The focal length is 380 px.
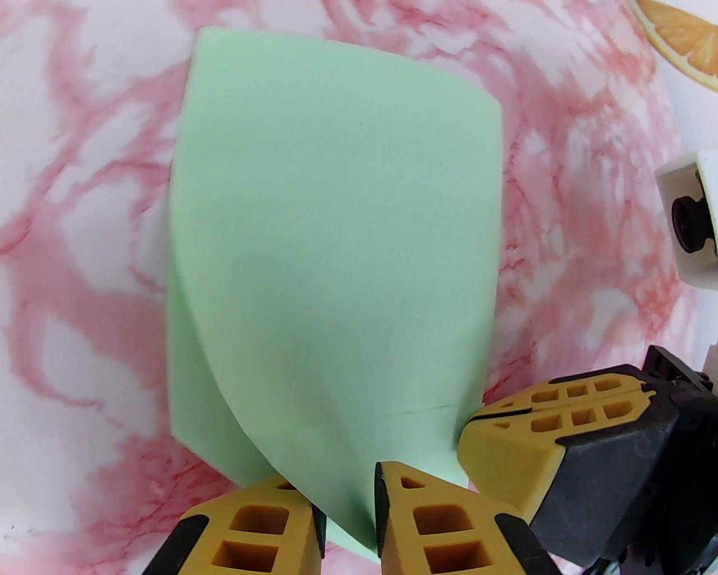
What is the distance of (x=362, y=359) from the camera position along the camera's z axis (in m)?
0.099

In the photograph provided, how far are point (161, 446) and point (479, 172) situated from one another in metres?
0.124

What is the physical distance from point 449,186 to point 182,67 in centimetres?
8.4

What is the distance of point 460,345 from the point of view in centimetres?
11.5

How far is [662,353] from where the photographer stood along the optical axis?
111mm

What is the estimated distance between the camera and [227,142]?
0.081 m

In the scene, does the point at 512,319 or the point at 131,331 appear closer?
the point at 131,331

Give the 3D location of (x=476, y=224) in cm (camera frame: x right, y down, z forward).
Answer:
(4.1, -2.1, 11.7)

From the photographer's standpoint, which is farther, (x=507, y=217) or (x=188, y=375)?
(x=507, y=217)

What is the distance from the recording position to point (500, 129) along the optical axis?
123 mm

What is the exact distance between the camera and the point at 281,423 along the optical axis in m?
0.090

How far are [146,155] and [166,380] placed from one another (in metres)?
0.052

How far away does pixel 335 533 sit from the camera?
3.90 inches

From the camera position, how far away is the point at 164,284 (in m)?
0.077

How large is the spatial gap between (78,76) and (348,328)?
9.8 centimetres

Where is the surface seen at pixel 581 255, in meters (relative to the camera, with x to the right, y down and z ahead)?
(0.110, -0.016, 0.153)

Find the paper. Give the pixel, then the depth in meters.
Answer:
[336, 223], 0.094 meters
